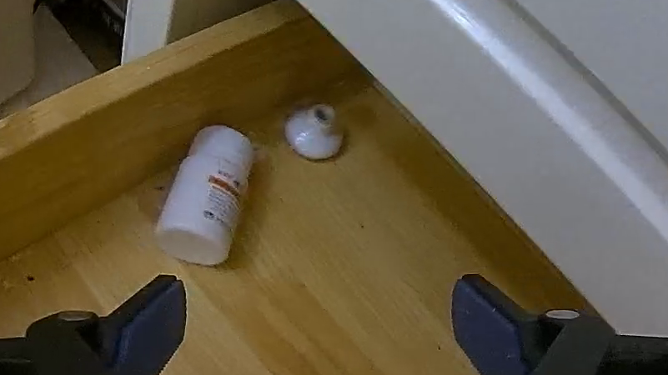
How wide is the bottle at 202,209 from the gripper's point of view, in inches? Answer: roughly 1.2in
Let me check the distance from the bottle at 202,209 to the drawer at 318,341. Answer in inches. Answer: ~3.1in
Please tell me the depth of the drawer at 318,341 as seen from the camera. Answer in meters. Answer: Looks like 0.263m.
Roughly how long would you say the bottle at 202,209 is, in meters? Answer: Maybe 0.062m.
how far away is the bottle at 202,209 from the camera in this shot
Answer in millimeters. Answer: Roughly 248mm from the viewpoint.
